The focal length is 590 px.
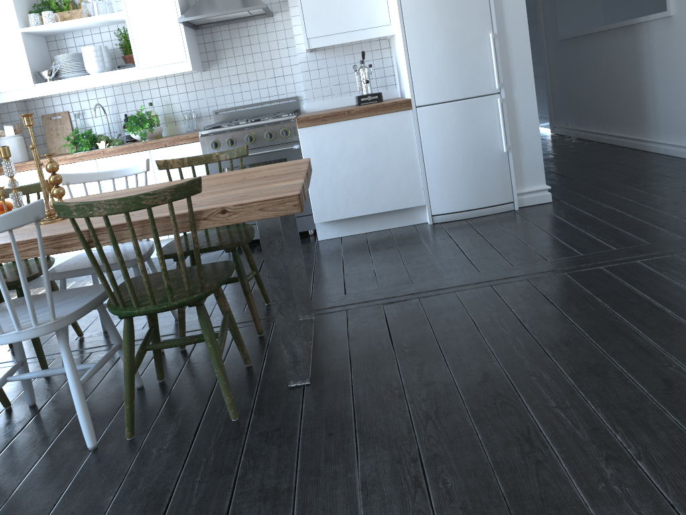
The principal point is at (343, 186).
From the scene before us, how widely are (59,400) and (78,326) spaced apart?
0.72 metres

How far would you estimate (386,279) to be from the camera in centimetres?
312

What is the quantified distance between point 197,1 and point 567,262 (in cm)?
337

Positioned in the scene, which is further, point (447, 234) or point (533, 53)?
point (533, 53)

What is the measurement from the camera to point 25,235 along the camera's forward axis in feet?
6.47

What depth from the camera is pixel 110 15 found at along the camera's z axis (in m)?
4.27

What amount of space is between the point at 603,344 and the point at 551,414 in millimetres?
478

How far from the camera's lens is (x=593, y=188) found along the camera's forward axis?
14.2 feet

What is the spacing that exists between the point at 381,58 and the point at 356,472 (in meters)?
3.48

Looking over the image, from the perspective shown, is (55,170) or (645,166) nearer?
(55,170)

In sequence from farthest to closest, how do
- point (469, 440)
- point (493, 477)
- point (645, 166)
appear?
1. point (645, 166)
2. point (469, 440)
3. point (493, 477)

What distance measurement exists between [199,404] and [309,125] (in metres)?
2.21

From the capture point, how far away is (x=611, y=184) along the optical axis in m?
4.38

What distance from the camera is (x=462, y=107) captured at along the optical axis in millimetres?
3944

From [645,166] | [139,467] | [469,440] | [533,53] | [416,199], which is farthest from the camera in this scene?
[533,53]

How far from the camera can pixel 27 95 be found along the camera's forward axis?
435cm

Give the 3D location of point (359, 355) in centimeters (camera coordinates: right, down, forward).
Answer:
(6, 65, 230)

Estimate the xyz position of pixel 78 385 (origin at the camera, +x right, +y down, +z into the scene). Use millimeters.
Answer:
(-874, 657, 1951)

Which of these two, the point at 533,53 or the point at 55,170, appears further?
the point at 533,53

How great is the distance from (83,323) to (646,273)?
113 inches

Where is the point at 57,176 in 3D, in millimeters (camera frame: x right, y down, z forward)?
(-1179, -43, 2434)

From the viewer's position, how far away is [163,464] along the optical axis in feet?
5.88

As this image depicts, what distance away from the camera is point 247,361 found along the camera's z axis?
235 centimetres
